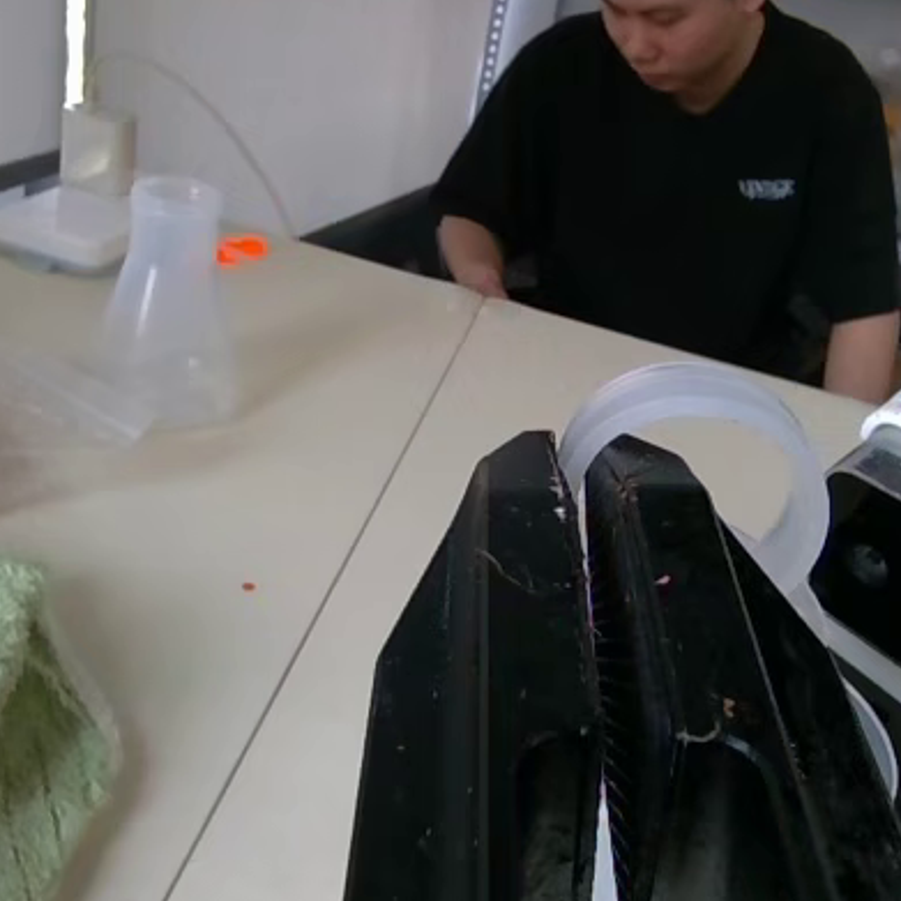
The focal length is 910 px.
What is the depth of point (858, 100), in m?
0.993
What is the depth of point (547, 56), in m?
1.074
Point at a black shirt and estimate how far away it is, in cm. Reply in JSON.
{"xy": [752, 224], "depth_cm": 105.1}
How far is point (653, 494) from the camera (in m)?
0.078
